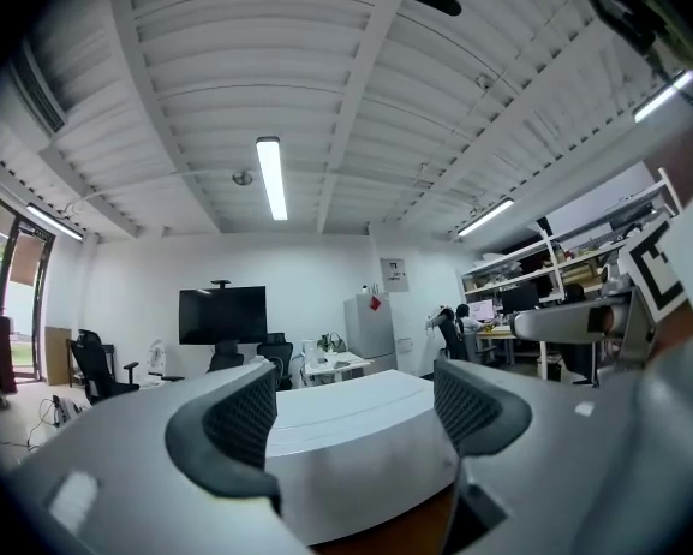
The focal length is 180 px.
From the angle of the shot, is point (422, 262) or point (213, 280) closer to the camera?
point (213, 280)

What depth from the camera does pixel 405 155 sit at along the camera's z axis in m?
1.833

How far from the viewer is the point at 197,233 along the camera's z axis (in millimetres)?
2577

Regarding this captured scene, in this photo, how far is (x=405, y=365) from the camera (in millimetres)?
2595

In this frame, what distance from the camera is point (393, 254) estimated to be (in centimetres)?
312.2

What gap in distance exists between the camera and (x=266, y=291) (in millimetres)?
2615

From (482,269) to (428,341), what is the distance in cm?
187.9

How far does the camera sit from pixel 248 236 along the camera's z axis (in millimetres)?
2786

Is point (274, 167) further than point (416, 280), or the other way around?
point (416, 280)

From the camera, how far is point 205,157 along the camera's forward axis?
58.95 inches

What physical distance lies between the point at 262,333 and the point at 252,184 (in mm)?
1925

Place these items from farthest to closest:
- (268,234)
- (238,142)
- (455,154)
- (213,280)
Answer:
(268,234) > (213,280) > (455,154) > (238,142)

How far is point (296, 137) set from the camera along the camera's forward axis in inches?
60.34

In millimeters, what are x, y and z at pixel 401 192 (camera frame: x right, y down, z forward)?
(806, -1263, 2474)

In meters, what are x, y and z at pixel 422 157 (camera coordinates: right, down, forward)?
(0.892, -1.451, 1.852)

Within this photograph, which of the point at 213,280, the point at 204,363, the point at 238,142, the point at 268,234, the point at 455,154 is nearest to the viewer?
the point at 238,142

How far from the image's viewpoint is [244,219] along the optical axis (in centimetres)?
262.7

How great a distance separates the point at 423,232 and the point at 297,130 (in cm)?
293.1

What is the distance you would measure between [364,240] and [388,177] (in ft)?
4.287

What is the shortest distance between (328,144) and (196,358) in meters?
3.239

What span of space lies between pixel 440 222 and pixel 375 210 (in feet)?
4.611

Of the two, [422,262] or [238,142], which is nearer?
[238,142]

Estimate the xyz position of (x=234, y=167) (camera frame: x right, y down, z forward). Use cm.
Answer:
(-128.0, -124.7, 172.0)
